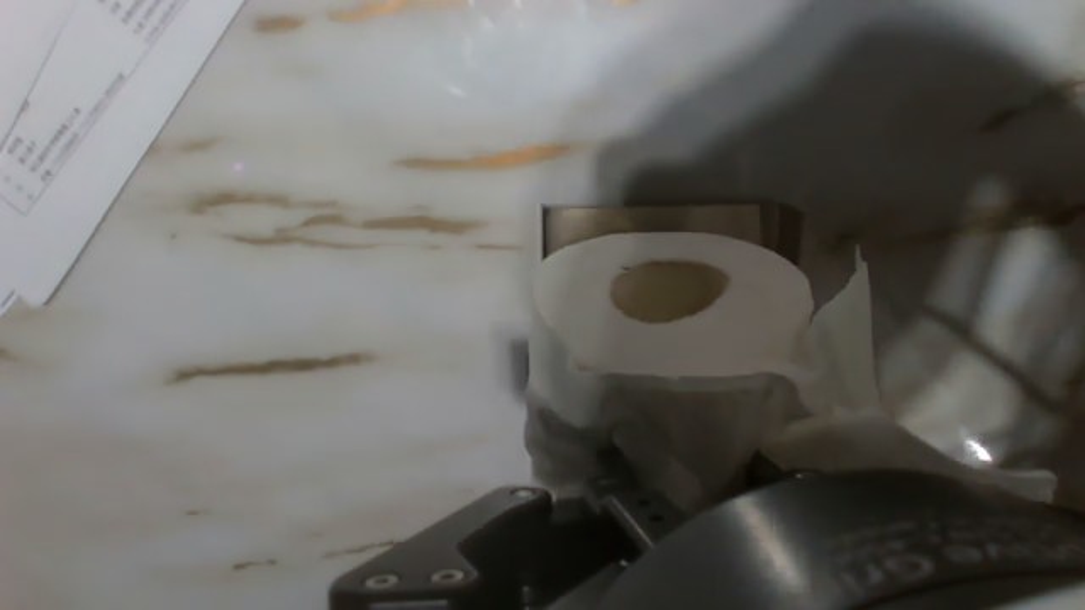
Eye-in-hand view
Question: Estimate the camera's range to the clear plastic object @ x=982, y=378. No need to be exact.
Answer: Approximately 0.33 meters.

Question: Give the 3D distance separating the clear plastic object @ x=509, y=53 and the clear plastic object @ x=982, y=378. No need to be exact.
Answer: Approximately 0.24 meters.

